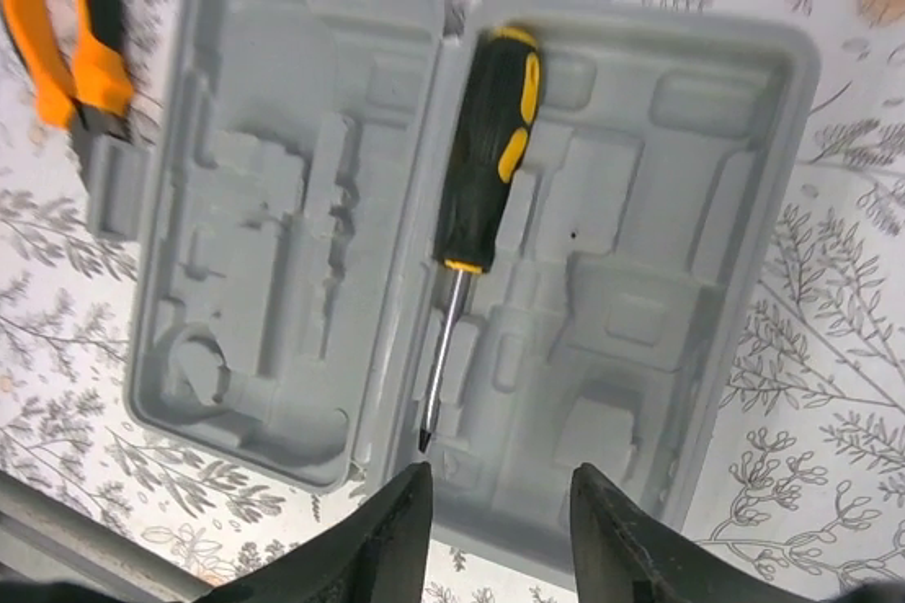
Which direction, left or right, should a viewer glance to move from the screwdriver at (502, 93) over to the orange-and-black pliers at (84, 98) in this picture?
left
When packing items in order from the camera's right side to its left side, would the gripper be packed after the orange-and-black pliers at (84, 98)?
no
